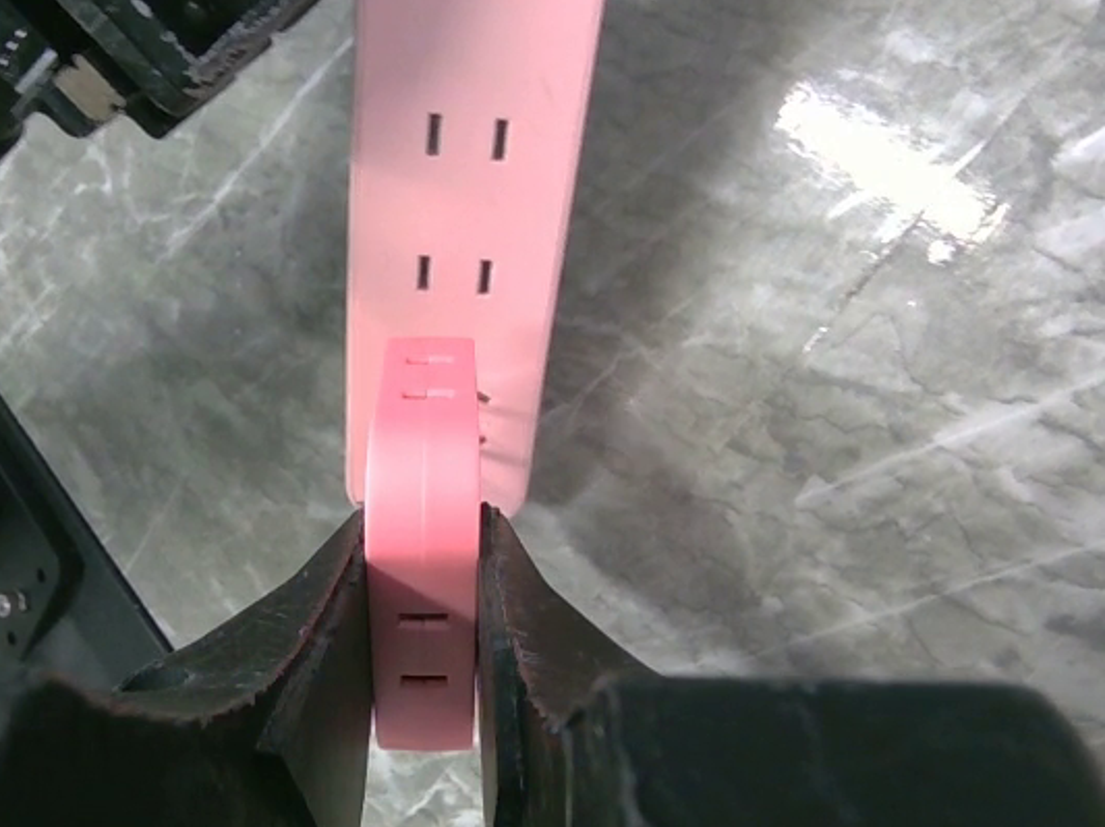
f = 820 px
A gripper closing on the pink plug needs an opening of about 1.7 centimeters.
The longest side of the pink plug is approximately 7.2 centimeters.
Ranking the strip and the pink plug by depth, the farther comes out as the strip.
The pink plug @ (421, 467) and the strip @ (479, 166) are 6.6 centimeters apart.
